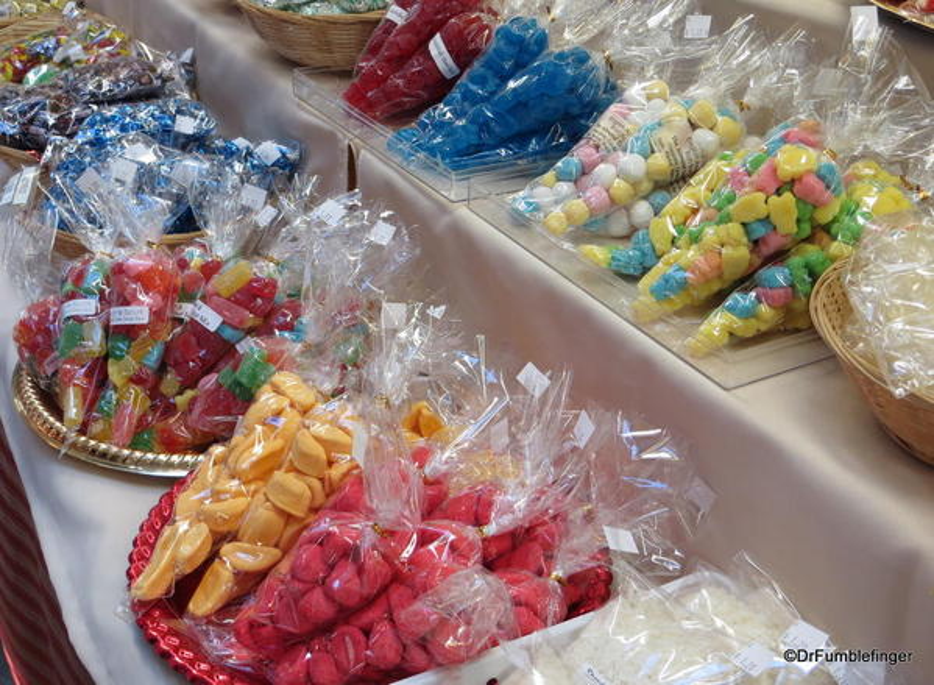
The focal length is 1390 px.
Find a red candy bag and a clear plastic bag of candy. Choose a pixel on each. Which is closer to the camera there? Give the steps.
Red candy bag: pixel (432, 67), depth ≈ 150.3 cm
Clear plastic bag of candy: pixel (86, 308), depth ≈ 132.6 cm
Comparison: 132.6 < 150.3
Closer: clear plastic bag of candy
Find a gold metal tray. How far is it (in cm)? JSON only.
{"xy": [83, 445], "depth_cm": 127.7}
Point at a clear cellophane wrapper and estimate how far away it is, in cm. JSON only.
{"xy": [646, 139], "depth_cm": 128.1}
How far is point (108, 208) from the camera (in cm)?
149.8
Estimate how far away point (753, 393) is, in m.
1.107
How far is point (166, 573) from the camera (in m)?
1.126
